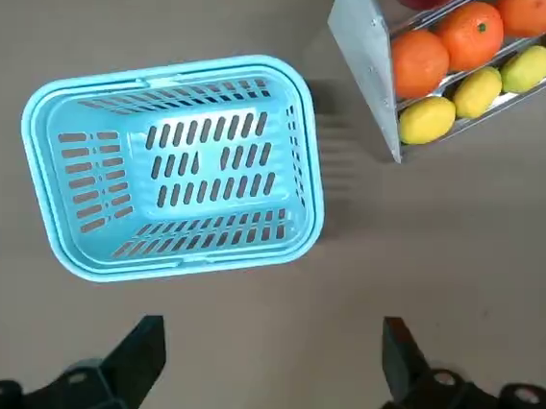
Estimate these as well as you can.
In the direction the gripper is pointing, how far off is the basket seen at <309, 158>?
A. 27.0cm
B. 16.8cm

A.

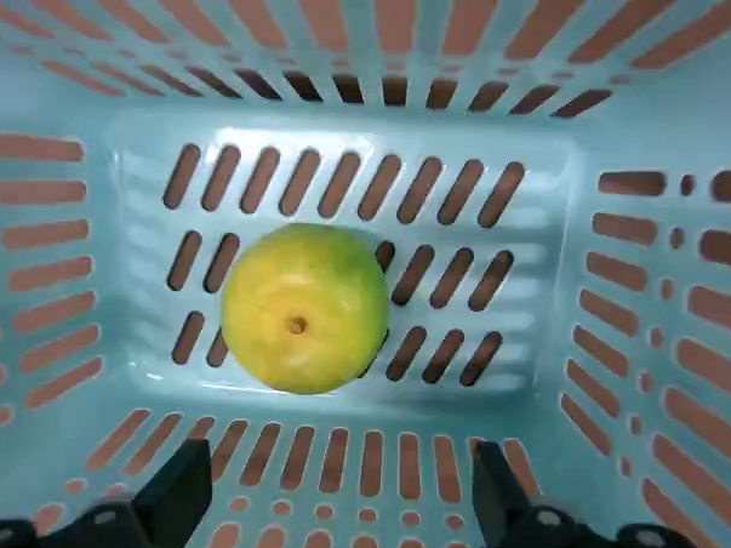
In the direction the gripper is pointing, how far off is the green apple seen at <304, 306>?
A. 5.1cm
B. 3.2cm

A.

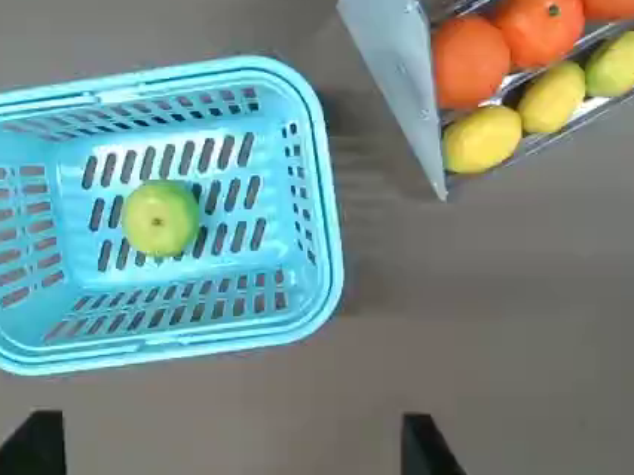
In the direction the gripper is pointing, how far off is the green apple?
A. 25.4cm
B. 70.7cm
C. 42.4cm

C.

